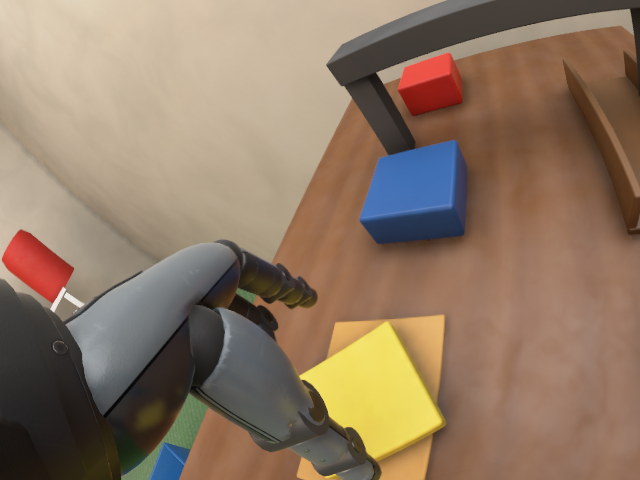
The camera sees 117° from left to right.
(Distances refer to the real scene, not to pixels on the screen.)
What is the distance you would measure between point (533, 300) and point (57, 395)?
24.1 cm

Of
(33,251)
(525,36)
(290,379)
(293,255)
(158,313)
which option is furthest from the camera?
(33,251)

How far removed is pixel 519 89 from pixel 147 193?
1.708 m

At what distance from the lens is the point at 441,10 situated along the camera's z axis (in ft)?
0.680

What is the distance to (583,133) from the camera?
0.220 meters

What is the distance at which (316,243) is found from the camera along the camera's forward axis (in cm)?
36.4

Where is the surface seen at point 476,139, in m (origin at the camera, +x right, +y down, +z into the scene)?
(0.176, -0.113, 0.309)

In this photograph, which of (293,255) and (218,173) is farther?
(218,173)

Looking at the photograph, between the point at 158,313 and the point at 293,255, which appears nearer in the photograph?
the point at 158,313

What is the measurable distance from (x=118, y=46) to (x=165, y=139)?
42.4 centimetres

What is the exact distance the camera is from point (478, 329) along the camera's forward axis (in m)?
0.195

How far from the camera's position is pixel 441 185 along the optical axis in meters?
0.245

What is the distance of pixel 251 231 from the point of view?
1.472 meters

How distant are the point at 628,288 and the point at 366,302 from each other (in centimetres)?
21.5

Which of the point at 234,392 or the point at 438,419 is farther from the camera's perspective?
the point at 438,419

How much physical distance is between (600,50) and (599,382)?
0.440 metres

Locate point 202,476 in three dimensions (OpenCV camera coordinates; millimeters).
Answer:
(-119, 240, 239)

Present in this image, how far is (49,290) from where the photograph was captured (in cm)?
134.8

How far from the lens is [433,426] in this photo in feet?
0.513

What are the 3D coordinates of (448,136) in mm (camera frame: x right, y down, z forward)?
(155, -125, 341)

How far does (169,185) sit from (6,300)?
1517 mm

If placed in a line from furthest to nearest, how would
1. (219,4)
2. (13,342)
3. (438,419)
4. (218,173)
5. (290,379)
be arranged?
1. (218,173)
2. (219,4)
3. (438,419)
4. (290,379)
5. (13,342)

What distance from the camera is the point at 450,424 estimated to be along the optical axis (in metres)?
0.165
